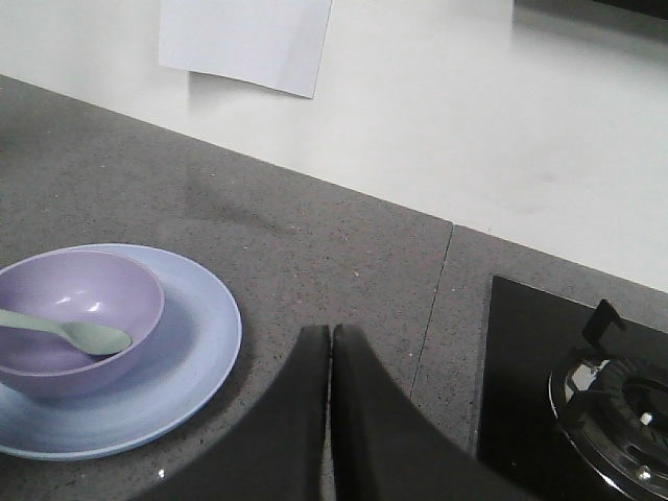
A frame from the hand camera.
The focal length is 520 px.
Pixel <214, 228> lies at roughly 0.606 meters from the camera.
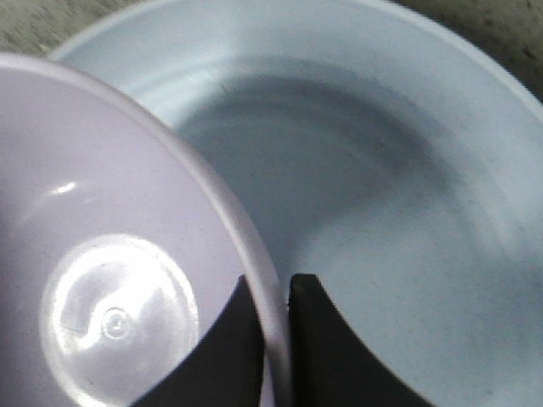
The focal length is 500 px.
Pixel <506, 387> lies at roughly 0.128 meters from the camera.
